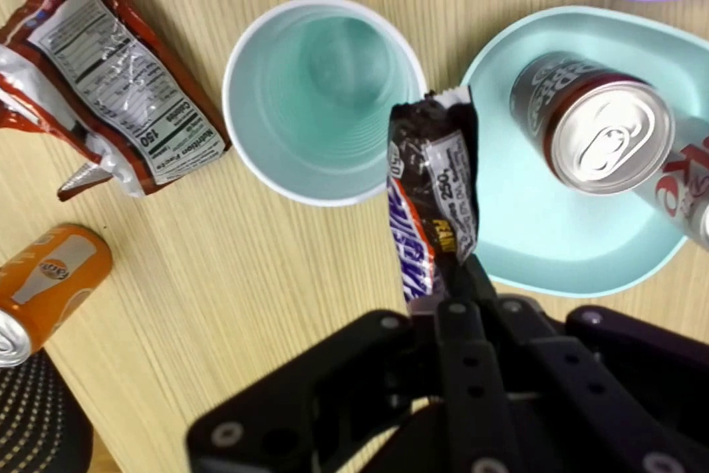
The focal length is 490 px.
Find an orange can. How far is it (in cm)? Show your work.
Position in the image: (10, 312)
Endpoints: (6, 263), (56, 328)
Size in the image = √((56 - 6)² + (328 - 263)²) = 82 px
Physical size ≈ 5.6 cm
Depth = focal length · physical size / size in the image = 490 · 5.6 / 82 = 33.5 cm
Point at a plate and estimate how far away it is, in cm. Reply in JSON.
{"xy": [569, 244], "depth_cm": 37.3}
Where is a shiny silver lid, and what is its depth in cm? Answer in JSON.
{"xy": [614, 134], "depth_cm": 22.6}
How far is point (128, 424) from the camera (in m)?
0.503
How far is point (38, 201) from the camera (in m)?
0.383
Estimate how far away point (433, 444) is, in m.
0.083
